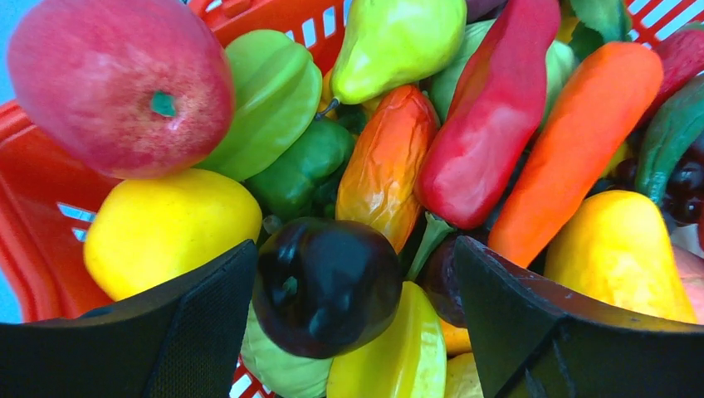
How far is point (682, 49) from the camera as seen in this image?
0.757 ft

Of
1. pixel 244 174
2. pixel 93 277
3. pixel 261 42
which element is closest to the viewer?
pixel 93 277

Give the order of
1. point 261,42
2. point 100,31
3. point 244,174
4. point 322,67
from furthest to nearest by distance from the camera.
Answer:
1. point 322,67
2. point 244,174
3. point 261,42
4. point 100,31

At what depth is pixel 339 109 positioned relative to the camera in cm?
24.7

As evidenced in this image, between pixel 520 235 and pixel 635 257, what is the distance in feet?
0.180

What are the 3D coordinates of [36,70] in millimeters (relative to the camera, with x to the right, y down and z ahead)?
(-99, -40, 110)

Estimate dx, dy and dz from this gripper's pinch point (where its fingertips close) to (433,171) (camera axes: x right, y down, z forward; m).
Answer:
(0.036, -0.032, 0.020)

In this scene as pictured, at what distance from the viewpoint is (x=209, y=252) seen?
0.503ft

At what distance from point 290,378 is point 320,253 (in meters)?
0.092

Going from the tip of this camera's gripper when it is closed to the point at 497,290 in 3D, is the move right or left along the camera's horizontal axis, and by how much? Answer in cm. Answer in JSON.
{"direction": "right", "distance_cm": 4.0}

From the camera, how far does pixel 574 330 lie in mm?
68

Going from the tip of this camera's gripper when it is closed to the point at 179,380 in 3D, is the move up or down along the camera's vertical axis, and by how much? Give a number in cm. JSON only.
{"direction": "down", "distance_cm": 2.3}

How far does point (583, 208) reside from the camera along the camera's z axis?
0.578 feet

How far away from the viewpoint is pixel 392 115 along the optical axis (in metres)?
0.199

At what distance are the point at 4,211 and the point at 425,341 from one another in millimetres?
191

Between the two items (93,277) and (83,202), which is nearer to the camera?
(93,277)

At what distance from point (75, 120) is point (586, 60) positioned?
0.251 meters

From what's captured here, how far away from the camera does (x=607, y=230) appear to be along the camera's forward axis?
16.5cm

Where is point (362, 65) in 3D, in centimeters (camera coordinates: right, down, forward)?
(0.2, -7.5, 20.0)

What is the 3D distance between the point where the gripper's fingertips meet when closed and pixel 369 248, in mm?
6

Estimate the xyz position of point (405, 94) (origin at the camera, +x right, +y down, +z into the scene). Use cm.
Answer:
(2.7, -5.9, 20.5)

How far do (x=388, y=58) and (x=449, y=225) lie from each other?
0.097 meters

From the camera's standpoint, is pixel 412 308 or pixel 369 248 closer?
pixel 369 248

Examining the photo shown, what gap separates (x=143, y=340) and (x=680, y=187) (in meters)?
0.273

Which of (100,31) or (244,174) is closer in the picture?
(100,31)

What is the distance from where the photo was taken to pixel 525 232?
0.156 m

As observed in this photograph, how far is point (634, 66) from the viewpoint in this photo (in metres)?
0.195
